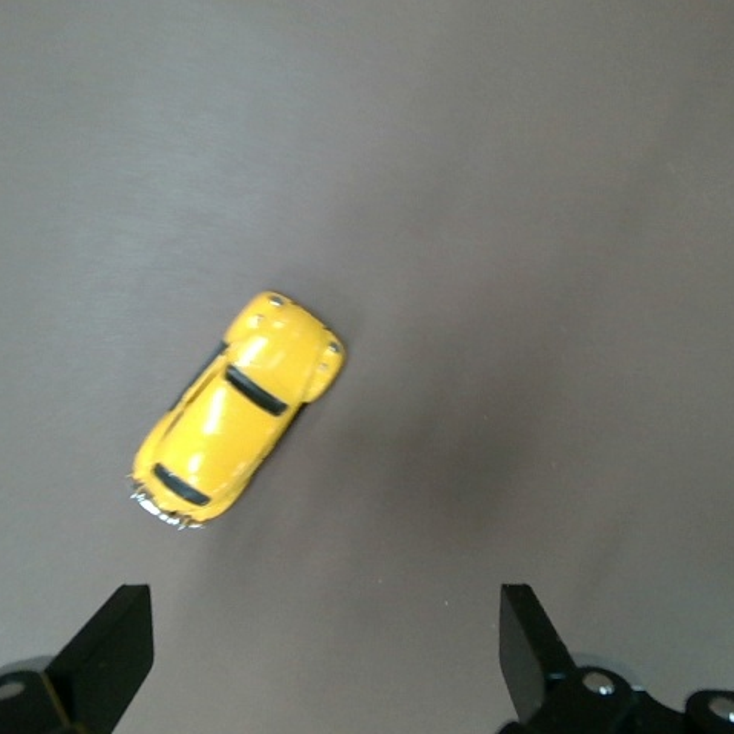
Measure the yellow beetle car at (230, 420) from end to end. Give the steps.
Physical span ≈ 10.6 cm
Endpoints: (158, 517), (311, 314)
Apparent span = √((311 − 158)² + (517 − 314)²) = 254 px
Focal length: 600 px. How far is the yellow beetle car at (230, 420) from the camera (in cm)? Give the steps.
Depth = focal length × physical span ÷ apparent span = 600 × 10.6 ÷ 254 = 25.0 cm
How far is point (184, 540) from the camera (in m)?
0.27
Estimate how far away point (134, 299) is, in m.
0.26
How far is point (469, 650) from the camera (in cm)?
29.6
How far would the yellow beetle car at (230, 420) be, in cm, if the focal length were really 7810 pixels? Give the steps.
Depth = focal length × physical span ÷ apparent span = 7810 × 10.6 ÷ 254 = 325.9 cm
